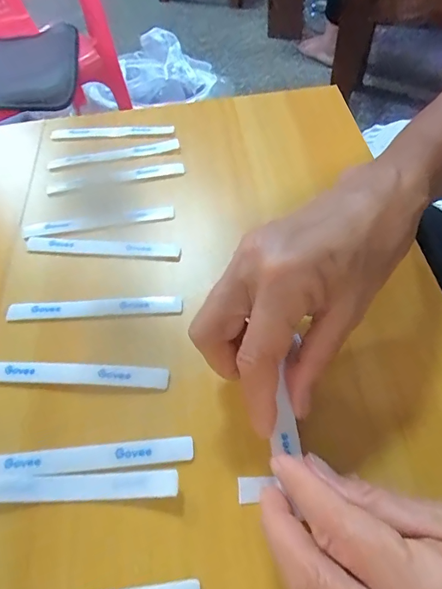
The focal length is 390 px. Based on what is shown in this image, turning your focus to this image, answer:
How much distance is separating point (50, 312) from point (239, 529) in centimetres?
17.8

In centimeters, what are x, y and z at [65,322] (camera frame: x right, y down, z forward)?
(-10.5, 1.9, 26.4)

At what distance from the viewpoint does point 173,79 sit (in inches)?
43.97

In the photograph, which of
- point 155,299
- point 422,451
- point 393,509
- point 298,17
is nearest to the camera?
point 393,509

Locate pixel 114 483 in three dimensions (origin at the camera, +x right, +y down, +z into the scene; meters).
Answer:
(-0.056, 0.100, 0.206)

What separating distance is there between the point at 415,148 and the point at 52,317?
0.828ft

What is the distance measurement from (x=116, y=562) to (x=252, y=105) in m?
0.389

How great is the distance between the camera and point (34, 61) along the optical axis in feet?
3.246

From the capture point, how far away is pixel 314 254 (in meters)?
0.173

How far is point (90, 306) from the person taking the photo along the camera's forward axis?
0.266 meters

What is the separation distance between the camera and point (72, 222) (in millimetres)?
312

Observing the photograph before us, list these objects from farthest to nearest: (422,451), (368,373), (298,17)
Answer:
(298,17)
(368,373)
(422,451)

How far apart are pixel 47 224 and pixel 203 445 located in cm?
21.1

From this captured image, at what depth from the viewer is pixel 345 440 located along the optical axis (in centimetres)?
21.8

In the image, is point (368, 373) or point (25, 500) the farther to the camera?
point (368, 373)

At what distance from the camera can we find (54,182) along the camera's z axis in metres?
0.339

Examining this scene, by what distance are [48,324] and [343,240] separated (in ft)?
0.650

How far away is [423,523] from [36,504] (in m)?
0.184

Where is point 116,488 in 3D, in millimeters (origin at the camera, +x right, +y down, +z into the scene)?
(-55, 102, 204)

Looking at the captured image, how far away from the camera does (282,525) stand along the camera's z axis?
0.527ft

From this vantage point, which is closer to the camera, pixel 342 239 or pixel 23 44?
pixel 342 239

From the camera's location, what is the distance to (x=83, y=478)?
20.9 centimetres

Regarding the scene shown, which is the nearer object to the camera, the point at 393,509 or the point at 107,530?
the point at 393,509
